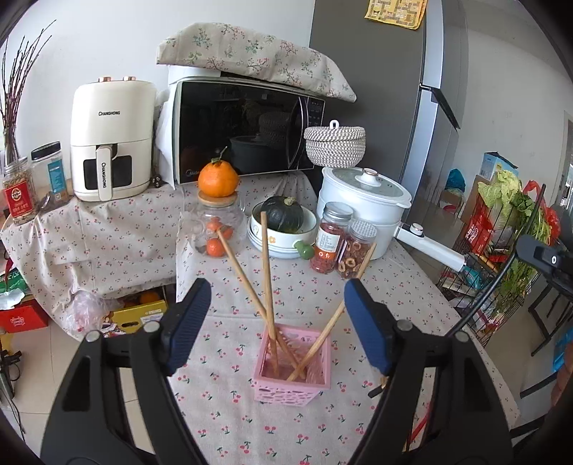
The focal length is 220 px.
Out of pixel (155,71) and pixel (288,303), which one is the farther away?
A. pixel (155,71)
B. pixel (288,303)
A. pixel (155,71)
checking depth order, pixel (177,375) or pixel (334,334) nearer the camera?
A. pixel (334,334)
B. pixel (177,375)
B. pixel (177,375)
Identify the one closer to the camera: pixel (347,216) or pixel (307,203).
A. pixel (307,203)
B. pixel (347,216)
B. pixel (347,216)
Camera distance of pixel (169,91)?
A. 22.5 centimetres
B. 43.1 centimetres
B. 43.1 centimetres
Calculate the distance from pixel (155,71) to pixel (288,303).
A. 79.0 centimetres
B. 157.4 centimetres
C. 39.7 centimetres
A. 79.0 centimetres
